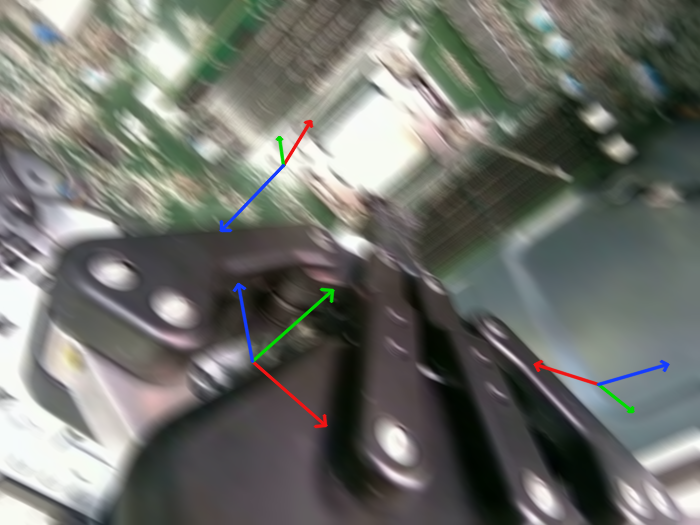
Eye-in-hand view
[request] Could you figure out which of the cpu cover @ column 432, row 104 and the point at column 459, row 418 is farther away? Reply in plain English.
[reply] Given the cpu cover @ column 432, row 104 and the point at column 459, row 418, the farther one from the lens is the cpu cover @ column 432, row 104.
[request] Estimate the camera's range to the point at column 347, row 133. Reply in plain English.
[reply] The distance from the camera to the point at column 347, row 133 is 21.7 cm.
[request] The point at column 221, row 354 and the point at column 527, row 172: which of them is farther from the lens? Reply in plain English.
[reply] Between the point at column 527, row 172 and the point at column 221, row 354, the one that lies farther from the camera is the point at column 221, row 354.
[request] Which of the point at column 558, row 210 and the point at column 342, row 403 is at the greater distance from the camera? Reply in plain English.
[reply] Between the point at column 558, row 210 and the point at column 342, row 403, the object deeper in the scene is the point at column 558, row 210.
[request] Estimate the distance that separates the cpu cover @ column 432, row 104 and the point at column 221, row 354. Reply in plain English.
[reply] The cpu cover @ column 432, row 104 and the point at column 221, row 354 are 23.4 cm apart.
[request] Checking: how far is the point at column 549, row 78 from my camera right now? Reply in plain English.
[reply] Along the camera's viewing axis, the point at column 549, row 78 is 20.6 cm out.
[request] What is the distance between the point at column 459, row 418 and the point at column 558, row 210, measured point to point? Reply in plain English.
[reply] The point at column 459, row 418 and the point at column 558, row 210 are 19.0 cm apart.
